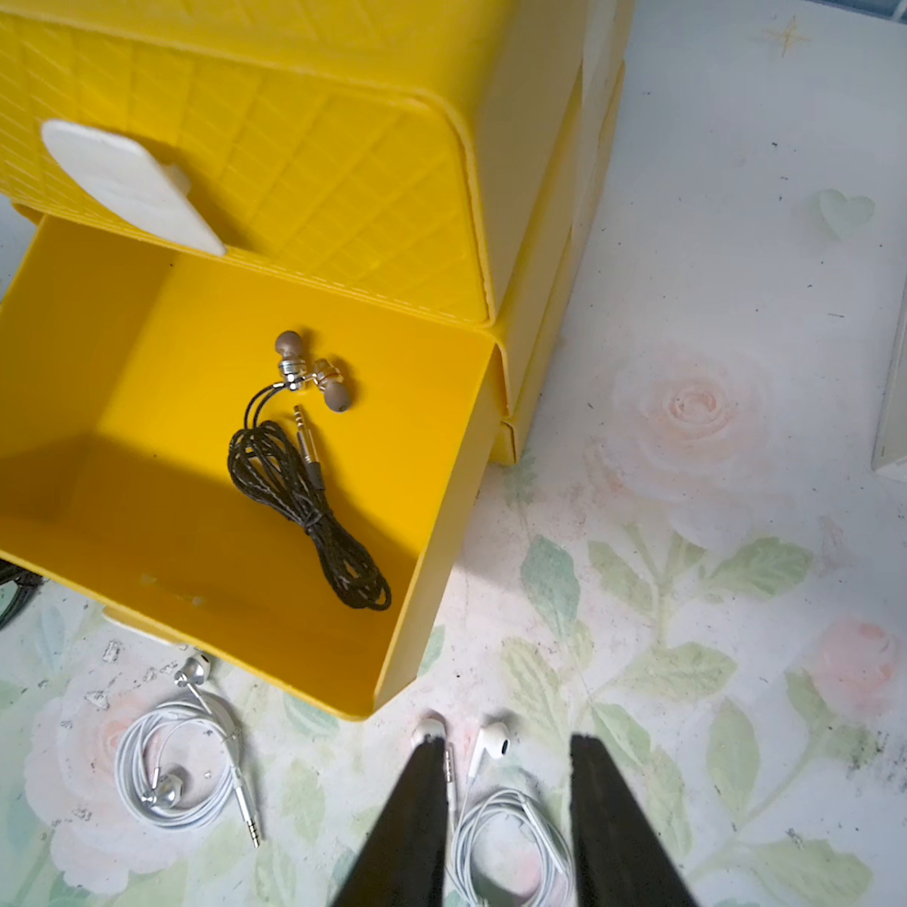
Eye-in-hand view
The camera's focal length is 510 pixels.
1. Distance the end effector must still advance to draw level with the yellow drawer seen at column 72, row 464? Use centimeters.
14cm
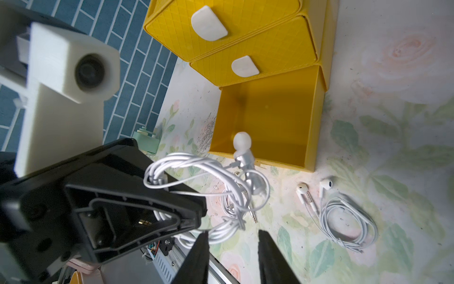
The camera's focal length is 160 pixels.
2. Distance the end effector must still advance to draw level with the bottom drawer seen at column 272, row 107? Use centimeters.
26cm
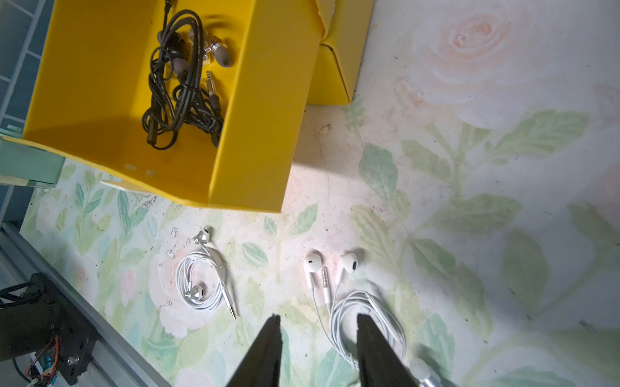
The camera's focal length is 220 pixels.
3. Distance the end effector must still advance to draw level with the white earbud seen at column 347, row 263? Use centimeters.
8cm
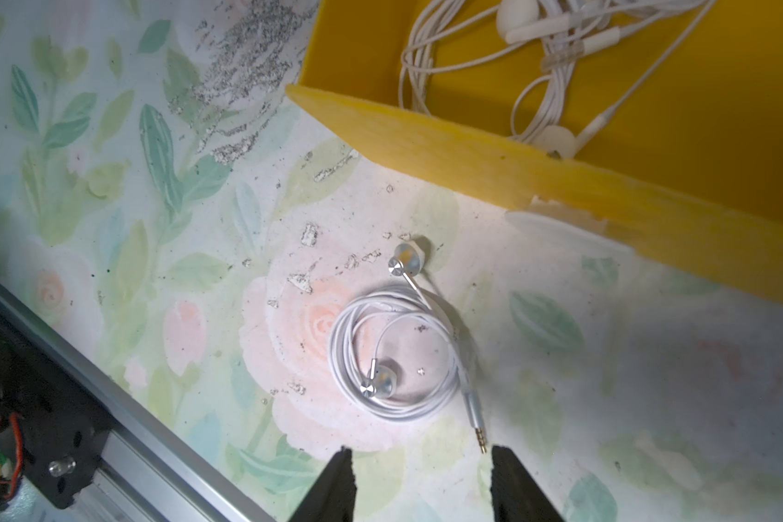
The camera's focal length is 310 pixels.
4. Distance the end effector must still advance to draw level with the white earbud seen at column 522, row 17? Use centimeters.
9cm
